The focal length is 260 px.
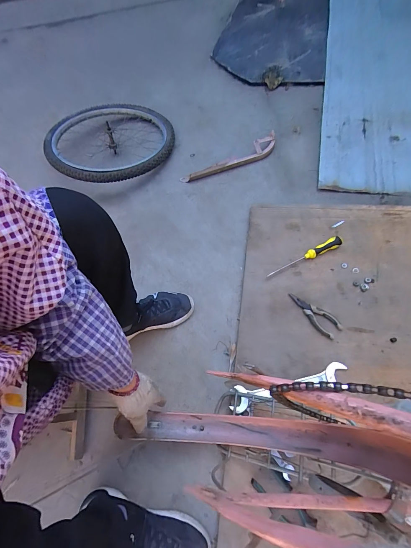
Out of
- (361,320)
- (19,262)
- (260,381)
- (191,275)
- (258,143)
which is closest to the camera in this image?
(19,262)

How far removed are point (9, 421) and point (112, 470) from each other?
0.487 metres

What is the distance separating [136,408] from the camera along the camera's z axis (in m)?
0.475

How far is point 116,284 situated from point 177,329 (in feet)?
0.869

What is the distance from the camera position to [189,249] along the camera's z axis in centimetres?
85.6

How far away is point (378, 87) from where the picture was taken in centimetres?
114.6

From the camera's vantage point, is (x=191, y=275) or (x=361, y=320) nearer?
(x=361, y=320)

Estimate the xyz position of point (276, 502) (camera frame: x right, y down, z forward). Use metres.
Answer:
(0.081, 0.259, 0.297)

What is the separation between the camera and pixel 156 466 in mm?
622

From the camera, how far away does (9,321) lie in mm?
258

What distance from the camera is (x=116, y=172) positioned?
3.046 feet

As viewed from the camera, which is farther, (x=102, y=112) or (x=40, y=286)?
(x=102, y=112)

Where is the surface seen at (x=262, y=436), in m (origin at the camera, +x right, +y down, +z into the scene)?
(0.118, 0.335, 0.542)

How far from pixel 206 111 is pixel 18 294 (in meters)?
1.194

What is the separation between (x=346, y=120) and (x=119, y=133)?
35.87 inches

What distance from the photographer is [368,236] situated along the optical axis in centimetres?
76.5

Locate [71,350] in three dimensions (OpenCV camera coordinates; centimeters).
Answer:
(-18.2, 10.3, 35.5)

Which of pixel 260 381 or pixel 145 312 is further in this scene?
pixel 145 312

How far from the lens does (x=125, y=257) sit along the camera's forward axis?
0.515 meters

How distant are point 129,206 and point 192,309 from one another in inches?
19.81

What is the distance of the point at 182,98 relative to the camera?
1199mm

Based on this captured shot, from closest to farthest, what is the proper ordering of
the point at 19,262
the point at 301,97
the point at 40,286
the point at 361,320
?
the point at 19,262 < the point at 40,286 < the point at 361,320 < the point at 301,97

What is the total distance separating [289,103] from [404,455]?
1.190 metres
